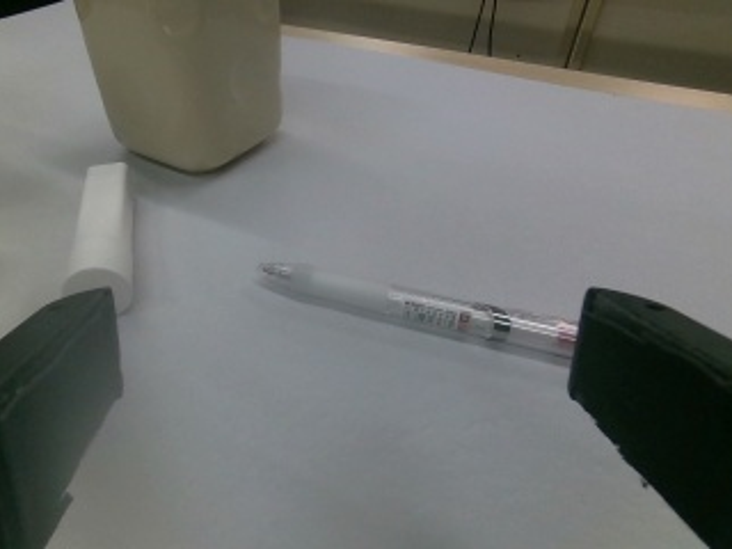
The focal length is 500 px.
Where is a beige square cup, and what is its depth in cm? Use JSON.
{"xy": [184, 69], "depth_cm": 22.6}
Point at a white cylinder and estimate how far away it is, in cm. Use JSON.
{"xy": [99, 229], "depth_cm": 19.5}
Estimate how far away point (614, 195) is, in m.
0.246
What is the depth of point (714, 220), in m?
0.228
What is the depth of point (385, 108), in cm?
32.8
